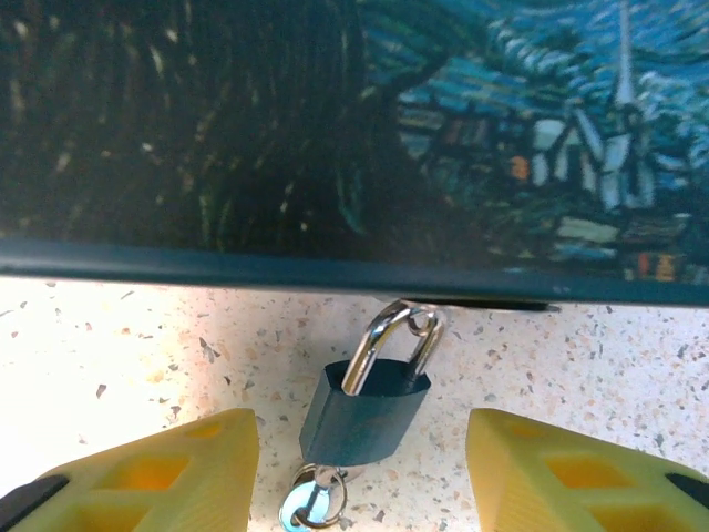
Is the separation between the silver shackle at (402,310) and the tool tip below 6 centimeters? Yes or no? Yes.
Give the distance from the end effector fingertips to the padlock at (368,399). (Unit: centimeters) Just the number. 0.7
